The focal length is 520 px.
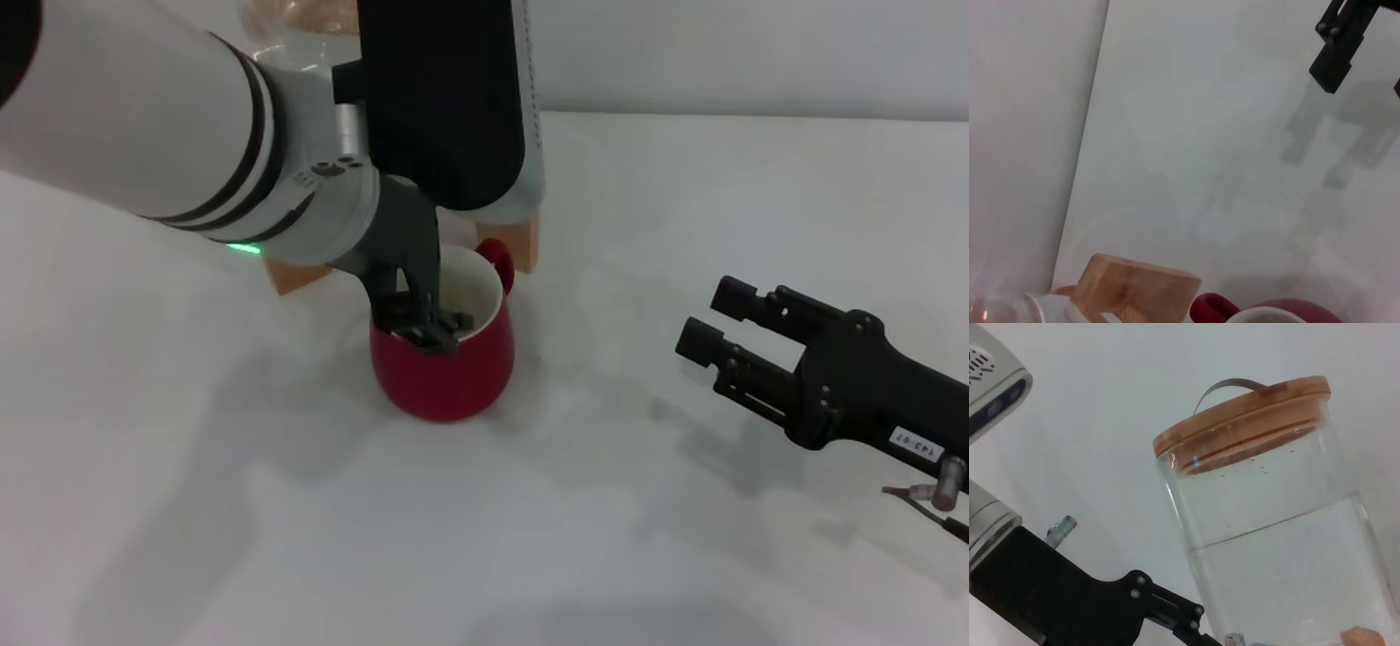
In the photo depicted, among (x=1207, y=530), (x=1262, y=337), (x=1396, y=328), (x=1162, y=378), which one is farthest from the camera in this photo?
(x=1162, y=378)

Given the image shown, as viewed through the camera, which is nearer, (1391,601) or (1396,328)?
(1391,601)

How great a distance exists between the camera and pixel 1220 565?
0.39 metres

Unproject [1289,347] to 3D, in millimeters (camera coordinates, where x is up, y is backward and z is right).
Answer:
(148, -574, 113)

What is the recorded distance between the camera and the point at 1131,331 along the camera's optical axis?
0.75 m

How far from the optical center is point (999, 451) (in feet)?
3.53

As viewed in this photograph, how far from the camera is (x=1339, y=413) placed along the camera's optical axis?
542 mm

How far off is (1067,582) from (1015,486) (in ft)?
2.52

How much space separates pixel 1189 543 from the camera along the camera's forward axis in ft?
1.34

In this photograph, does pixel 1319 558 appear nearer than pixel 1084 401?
Yes

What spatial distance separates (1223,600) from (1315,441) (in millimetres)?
136

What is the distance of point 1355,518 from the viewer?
382mm

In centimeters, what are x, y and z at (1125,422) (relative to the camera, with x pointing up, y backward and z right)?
(9.5, -79.5, -9.0)

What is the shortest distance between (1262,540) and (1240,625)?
0.215ft

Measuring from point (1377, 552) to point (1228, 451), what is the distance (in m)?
0.13

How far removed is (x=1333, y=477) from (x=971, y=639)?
129.3 cm

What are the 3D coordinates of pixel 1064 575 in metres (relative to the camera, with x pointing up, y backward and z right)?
(-0.059, -0.340, -0.078)

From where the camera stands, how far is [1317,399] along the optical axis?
0.38 meters

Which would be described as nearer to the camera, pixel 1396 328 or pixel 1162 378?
pixel 1396 328

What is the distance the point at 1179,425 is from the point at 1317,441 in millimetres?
102

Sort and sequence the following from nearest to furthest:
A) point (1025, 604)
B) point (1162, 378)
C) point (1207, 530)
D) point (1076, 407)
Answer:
1. point (1025, 604)
2. point (1207, 530)
3. point (1162, 378)
4. point (1076, 407)

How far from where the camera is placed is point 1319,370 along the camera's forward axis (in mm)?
552

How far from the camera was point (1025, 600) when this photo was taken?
0.33m
